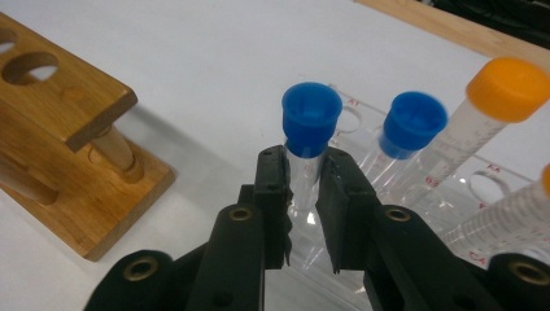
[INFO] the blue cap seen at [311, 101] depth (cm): 7
